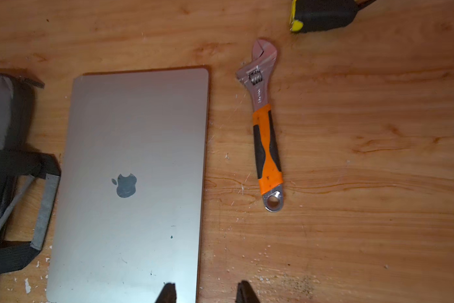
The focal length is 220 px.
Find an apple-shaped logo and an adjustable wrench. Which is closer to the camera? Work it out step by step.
Apple-shaped logo: at (125, 184), depth ≈ 30.7 cm
Adjustable wrench: at (265, 128), depth ≈ 26.1 cm
Depths: 26.1 < 30.7
Answer: adjustable wrench
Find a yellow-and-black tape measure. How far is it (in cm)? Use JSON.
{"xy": [322, 6], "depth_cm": 24.8}
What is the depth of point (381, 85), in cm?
24.8
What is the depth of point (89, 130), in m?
0.330
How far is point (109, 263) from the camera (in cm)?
29.8
